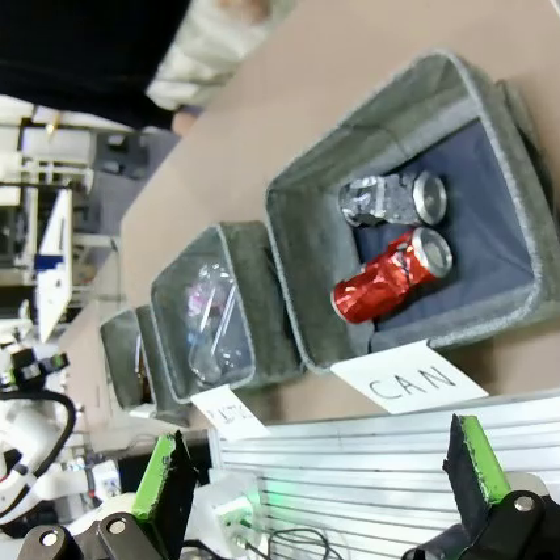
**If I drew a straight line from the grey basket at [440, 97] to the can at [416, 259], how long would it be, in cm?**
approx 15.2cm

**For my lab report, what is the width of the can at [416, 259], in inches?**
It's about 1.9in across.

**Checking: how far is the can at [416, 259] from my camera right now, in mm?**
It's 421mm away.

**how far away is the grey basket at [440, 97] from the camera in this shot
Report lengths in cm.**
39.2cm from the camera.

